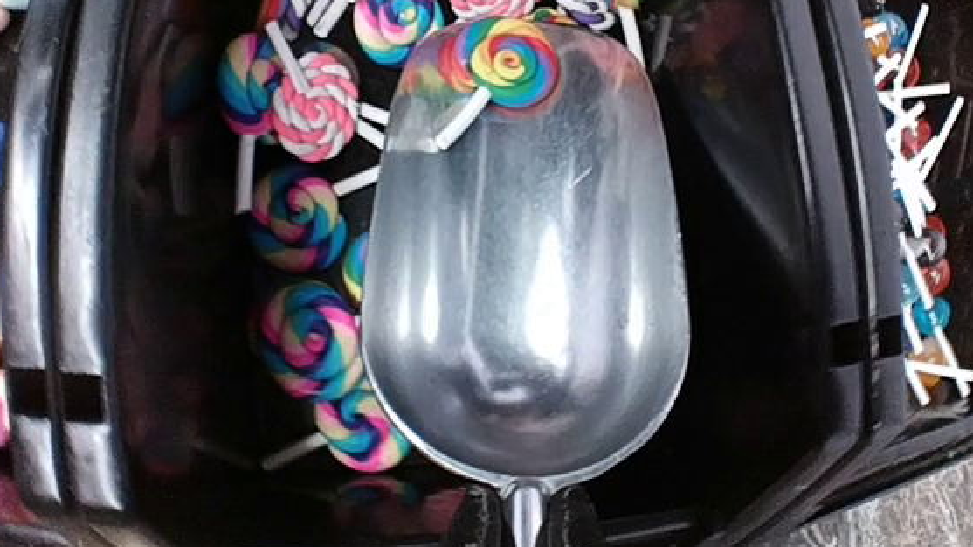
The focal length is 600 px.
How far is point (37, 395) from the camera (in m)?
0.06
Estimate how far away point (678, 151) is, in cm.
12.9
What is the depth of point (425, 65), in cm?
11.4
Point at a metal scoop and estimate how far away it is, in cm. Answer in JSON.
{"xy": [526, 301], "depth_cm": 10.0}
